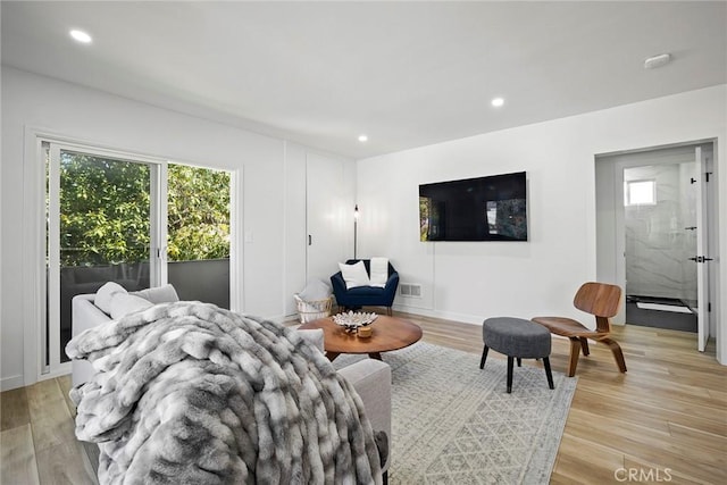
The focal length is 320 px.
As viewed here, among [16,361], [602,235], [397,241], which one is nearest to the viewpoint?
[16,361]

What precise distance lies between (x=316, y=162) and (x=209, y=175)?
5.07 feet

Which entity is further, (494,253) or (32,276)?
(494,253)

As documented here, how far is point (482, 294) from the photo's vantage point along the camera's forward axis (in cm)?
427

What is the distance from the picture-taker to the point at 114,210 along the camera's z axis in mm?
3160

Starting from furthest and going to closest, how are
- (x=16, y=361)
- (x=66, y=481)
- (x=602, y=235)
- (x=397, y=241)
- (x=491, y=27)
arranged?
(x=397, y=241) → (x=602, y=235) → (x=16, y=361) → (x=491, y=27) → (x=66, y=481)

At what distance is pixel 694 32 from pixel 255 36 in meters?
3.00

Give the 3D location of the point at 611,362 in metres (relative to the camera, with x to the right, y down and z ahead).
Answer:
(2.30, 1.12, 2.94)

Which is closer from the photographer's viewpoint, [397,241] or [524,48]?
[524,48]

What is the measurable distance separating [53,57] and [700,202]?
19.1 feet

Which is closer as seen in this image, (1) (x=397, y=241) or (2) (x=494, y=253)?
(2) (x=494, y=253)

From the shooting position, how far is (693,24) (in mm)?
2078

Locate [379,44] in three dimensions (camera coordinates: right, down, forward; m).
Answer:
(0.12, -1.41, 2.26)

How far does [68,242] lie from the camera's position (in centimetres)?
288

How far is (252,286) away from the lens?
13.5 ft

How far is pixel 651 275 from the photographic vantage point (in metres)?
5.34

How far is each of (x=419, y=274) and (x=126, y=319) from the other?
163 inches

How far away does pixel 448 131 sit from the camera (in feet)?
13.6

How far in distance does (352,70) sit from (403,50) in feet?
1.57

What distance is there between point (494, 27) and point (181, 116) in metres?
3.22

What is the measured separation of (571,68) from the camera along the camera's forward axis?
262cm

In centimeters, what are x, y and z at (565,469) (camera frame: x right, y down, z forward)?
(104, 117, 163)

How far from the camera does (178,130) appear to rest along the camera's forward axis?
3.49 m
